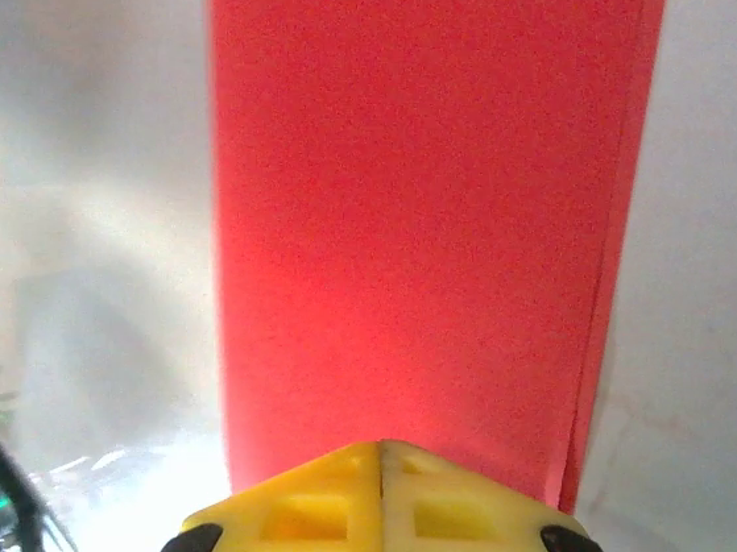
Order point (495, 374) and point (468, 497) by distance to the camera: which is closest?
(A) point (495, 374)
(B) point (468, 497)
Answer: B
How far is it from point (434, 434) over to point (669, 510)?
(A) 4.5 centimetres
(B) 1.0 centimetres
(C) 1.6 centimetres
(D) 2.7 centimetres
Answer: A
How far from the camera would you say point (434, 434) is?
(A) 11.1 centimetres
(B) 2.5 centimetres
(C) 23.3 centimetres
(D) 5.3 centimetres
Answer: A
